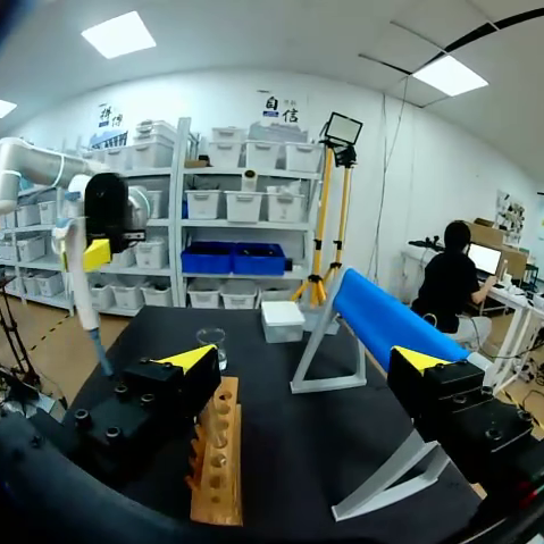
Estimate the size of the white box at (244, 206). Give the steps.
Real size ≈ 22.5 cm
Edge pixels: (244, 192), (244, 222)
Size in the image = 222 - 192 = 30 px
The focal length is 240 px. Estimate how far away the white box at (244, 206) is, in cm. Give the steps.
Distance from the camera = focal length × real size / size in the image = 240 × 22.5 / 30 = 180.0 cm
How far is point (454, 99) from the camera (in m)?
1.879
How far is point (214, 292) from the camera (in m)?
1.956
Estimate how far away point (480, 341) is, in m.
1.301
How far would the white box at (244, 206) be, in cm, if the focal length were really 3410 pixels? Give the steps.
Distance from the camera = focal length × real size / size in the image = 3410 × 22.5 / 30 = 2557.5 cm
